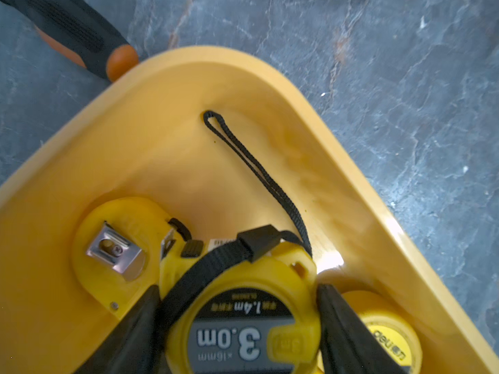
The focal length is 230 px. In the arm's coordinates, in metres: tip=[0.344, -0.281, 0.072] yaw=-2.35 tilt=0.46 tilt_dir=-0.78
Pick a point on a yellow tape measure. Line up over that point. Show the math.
Yellow tape measure: pixel (244, 329)
Spot straight below the gripper: (238, 300)
Offset right in the image ~ 0.002 m
Offset up in the image ~ 0.002 m
Image right, in the arm's axes = (cos(yaw), sin(yaw)) = (cos(-2.35), sin(-2.35)) = (-0.703, -0.711)
Image up, in the arm's axes = (-sin(yaw), cos(yaw)) = (0.711, -0.703)
Move = offset right * image right + offset up * image up = 0.002 * (-0.703, -0.711) + 0.002 * (0.711, -0.703) = (0.000, -0.003) m
Target = tip + move = (0.344, -0.281) + (0.000, -0.003) = (0.344, -0.284) m
Distance to move = sqrt(0.000**2 + (-0.003)**2) = 0.003 m
Lined up before the move (within 0.02 m)? 0.003 < 0.02, so yes
